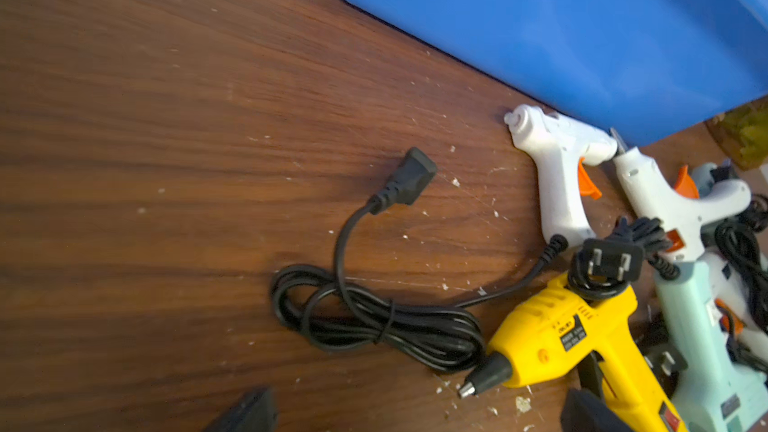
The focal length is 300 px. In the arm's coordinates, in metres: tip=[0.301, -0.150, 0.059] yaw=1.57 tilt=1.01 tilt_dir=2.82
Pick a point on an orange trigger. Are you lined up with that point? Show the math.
Orange trigger: at (588, 189)
Going straight down, the gripper lands at: (368, 392)
Offset right in the picture ~ 0.162 m
Offset up in the picture ~ 0.126 m
Picture right, in the arm's axes = (cos(yaw), sin(yaw)) = (cos(1.57), sin(1.57)) = (0.001, 1.000)
Picture up, in the arm's axes = (-sin(yaw), cos(yaw)) = (-1.000, 0.001)
Move = offset right * picture right + offset up * picture up = 0.162 * (0.001, 1.000) + 0.126 * (-1.000, 0.001) = (-0.126, 0.162) m
Goal = tip + move = (0.301, -0.150) + (-0.126, 0.162) = (0.175, 0.012) m
Distance to move = sqrt((-0.126)**2 + 0.162**2) = 0.205 m
Lined up (within 0.02 m)? 0.205 >= 0.02, so no
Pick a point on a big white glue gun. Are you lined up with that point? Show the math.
Big white glue gun: at (558, 139)
Going straight down, the gripper lands at: (368, 392)
Offset right in the picture ~ 0.125 m
Offset up in the picture ~ 0.149 m
Picture right, in the arm's axes = (cos(yaw), sin(yaw)) = (cos(1.57), sin(1.57)) = (0.001, 1.000)
Picture up, in the arm's axes = (-sin(yaw), cos(yaw)) = (-1.000, 0.001)
Move = offset right * picture right + offset up * picture up = 0.125 * (0.001, 1.000) + 0.149 * (-1.000, 0.001) = (-0.149, 0.125) m
Goal = tip + move = (0.301, -0.150) + (-0.149, 0.125) = (0.152, -0.025) m
Distance to move = sqrt((-0.149)**2 + 0.125**2) = 0.194 m
Lined up (within 0.02 m)? 0.194 >= 0.02, so no
